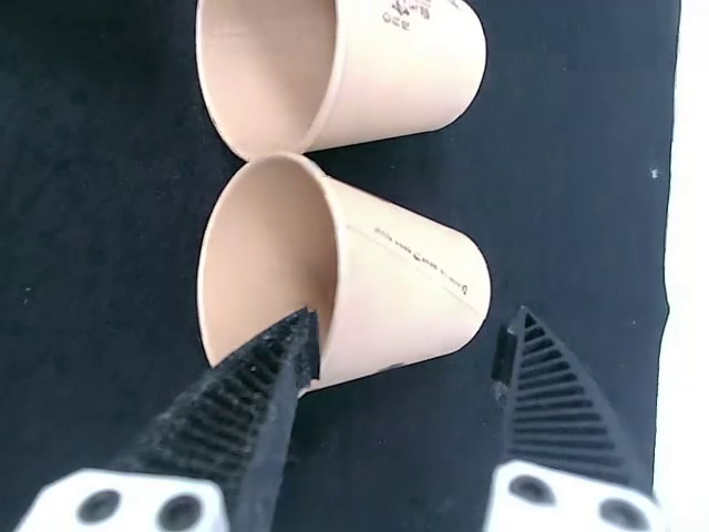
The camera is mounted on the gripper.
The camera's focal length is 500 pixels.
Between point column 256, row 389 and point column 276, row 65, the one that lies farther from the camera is point column 276, row 65.
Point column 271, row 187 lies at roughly 17.7 cm from the camera.
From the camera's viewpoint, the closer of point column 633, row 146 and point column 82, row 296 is point column 82, row 296.
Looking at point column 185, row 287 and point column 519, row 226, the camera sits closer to point column 185, row 287.
